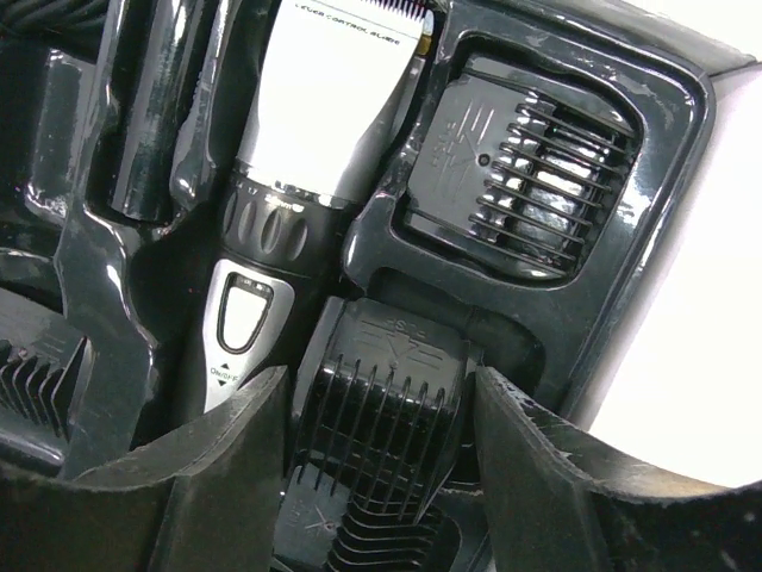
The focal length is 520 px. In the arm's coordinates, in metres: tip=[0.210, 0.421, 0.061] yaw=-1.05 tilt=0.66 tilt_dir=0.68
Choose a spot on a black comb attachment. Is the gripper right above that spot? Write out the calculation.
Black comb attachment: at (18, 346)
Where the gripper would land: (384, 384)
Gap right in the picture ≈ -0.116 m
Gap up in the picture ≈ 0.008 m
Picture right, in the arm's axes = (cos(yaw), sin(yaw)) = (cos(-1.05), sin(-1.05)) = (0.498, -0.867)
Picture up, in the arm's axes = (-sin(yaw), cos(yaw)) = (0.867, 0.498)
Move = gap right × picture right + gap up × picture up = -0.116 × (0.498, -0.867) + 0.008 × (0.867, 0.498) = (-0.051, 0.105) m
Goal = tip + move = (0.210, 0.421) + (-0.051, 0.105) = (0.159, 0.526) m
Distance to move = √((-0.051)² + 0.105²) = 0.117 m
Lined up (within 0.02 m)? 0.117 ≥ 0.02, so no
